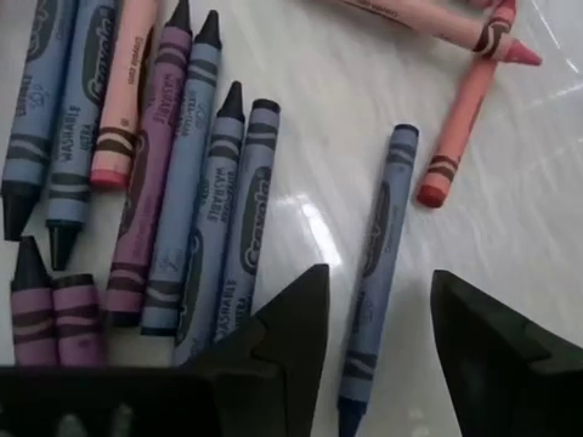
Prompt: How far to the left or right of where the gripper is pointing is the blue-purple crayon at (177, 213)?
1) left: 50 mm 2) right: 50 mm
Response: 1

Prompt: How far are the pincers' tips from the blue crayon at (398, 168)?
1) 35 mm 2) 336 mm 3) 158 mm 4) 74 mm
Response: 1

Prompt: How far above or below the gripper's pointing line does the blue-purple crayon at (177, 213) sit in the in-hand camera?
1) up: 23 mm 2) down: 23 mm
Response: 1

